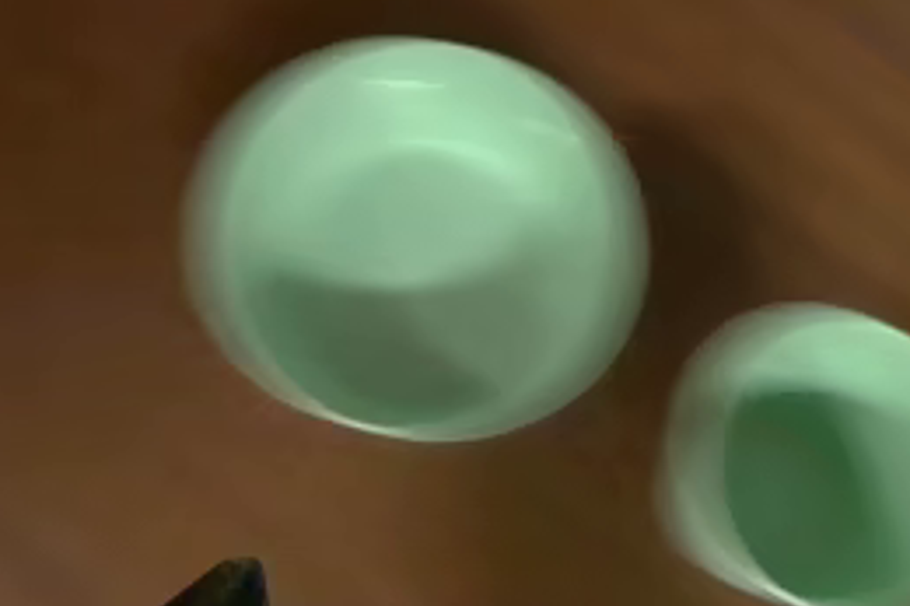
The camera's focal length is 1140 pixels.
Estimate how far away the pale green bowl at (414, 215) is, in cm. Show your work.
True size ≈ 12.0 cm
Opposite edges: (414, 40), (414, 439)
Apparent size = 439 − 40 = 399 px
Depth = focal length × true size / apparent size = 1140 × 12.0 / 399 = 34.3 cm
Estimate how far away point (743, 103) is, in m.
0.410
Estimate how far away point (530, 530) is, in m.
0.346
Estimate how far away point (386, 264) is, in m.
0.364
